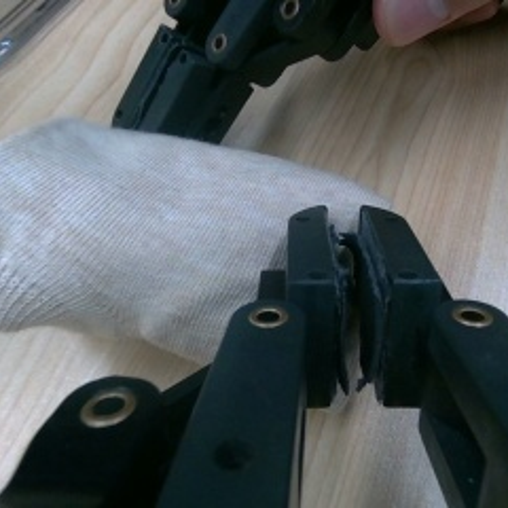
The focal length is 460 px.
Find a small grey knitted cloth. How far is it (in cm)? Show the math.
Position in the image: (113, 227)
Opposite edges: (138, 337), (174, 137)
Size in the image = √((174 − 138)² + (337 − 137)²) = 203 px
Actual size ≈ 4.6 cm
Distance = focal length × actual size / size in the image = 460 × 4.6 / 203 = 10.4 cm
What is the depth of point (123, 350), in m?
0.12
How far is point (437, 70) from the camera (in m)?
0.18
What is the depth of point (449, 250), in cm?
13.6
